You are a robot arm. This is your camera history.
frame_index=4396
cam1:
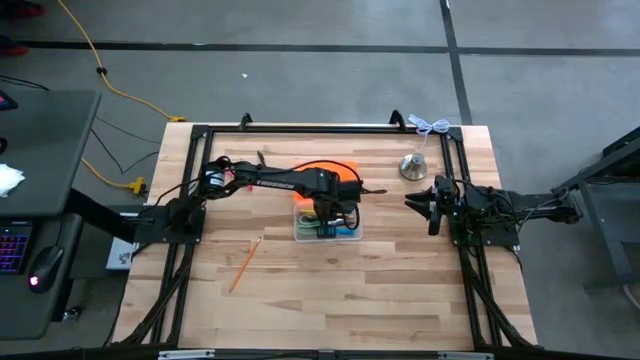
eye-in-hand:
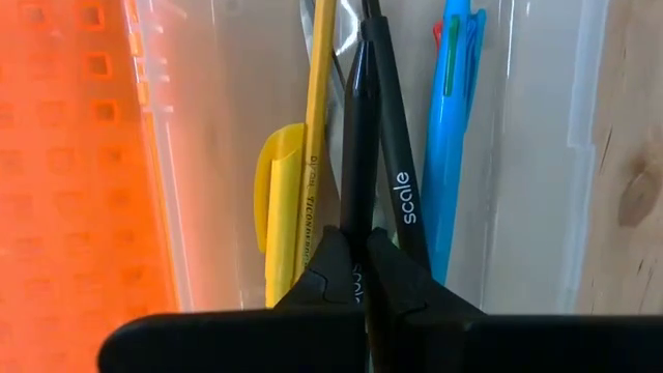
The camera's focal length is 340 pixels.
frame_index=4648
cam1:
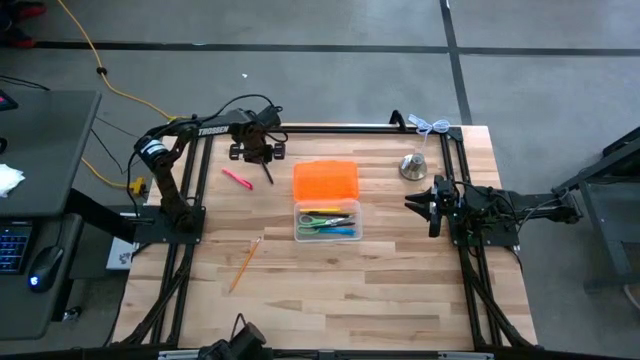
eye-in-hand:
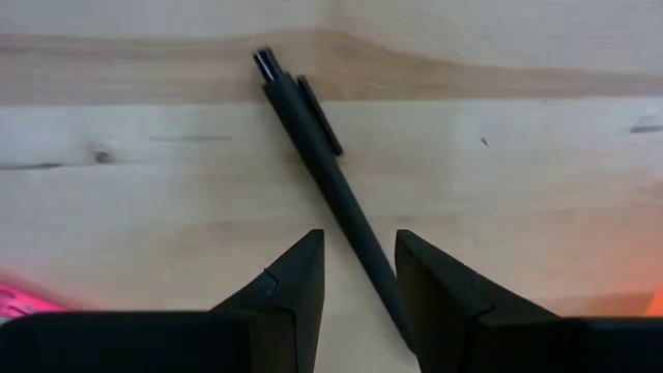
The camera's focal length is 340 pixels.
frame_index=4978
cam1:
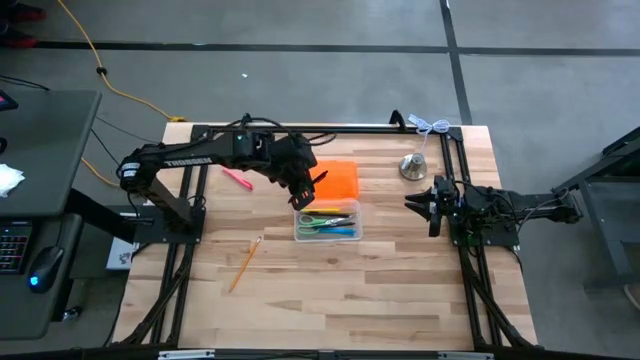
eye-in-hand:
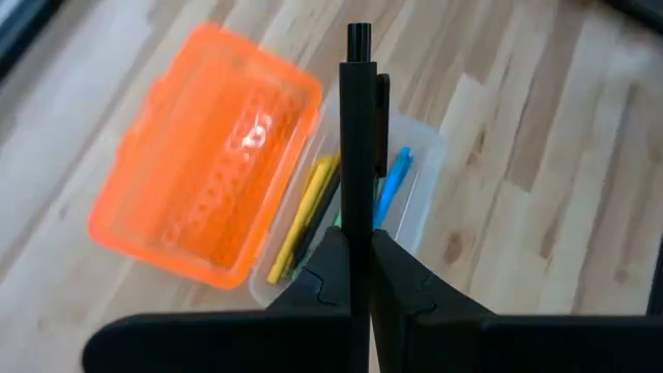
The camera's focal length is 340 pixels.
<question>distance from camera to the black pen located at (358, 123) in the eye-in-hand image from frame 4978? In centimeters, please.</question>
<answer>9.2</answer>
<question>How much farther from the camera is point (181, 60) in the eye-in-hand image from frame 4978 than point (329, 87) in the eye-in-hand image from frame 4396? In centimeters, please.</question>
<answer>17.3</answer>
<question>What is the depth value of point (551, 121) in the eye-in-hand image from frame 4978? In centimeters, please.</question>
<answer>41.6</answer>
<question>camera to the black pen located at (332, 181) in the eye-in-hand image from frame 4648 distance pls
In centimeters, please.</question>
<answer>11.9</answer>
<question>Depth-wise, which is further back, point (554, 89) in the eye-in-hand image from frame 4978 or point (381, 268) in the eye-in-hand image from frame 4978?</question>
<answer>point (554, 89) in the eye-in-hand image from frame 4978</answer>
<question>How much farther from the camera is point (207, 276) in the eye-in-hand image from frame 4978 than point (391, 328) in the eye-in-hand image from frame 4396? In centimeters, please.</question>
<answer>22.2</answer>
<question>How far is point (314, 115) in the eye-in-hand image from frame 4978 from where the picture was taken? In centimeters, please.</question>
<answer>33.1</answer>
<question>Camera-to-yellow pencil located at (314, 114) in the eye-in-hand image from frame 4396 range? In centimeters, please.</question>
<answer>12.2</answer>
